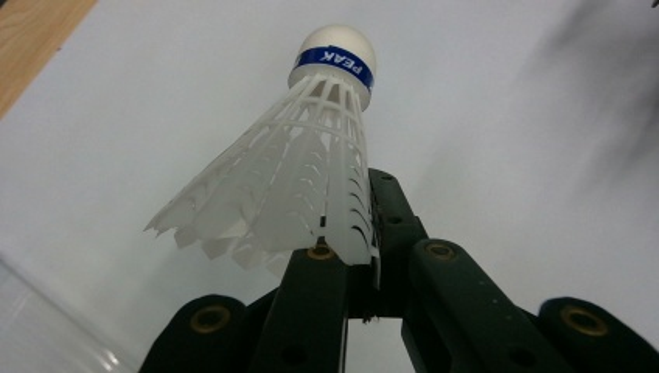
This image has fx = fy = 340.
What's the camera's distance to the spot at pixel (149, 305)? Report lengths in centimetres. -> 22.5
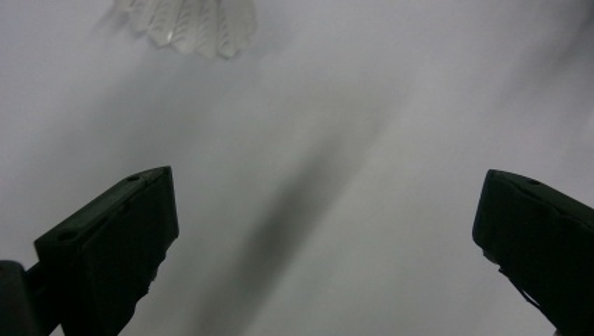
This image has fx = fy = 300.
What's the camera's distance to the spot at pixel (484, 100)? Report lengths in centimetres. -> 18.0
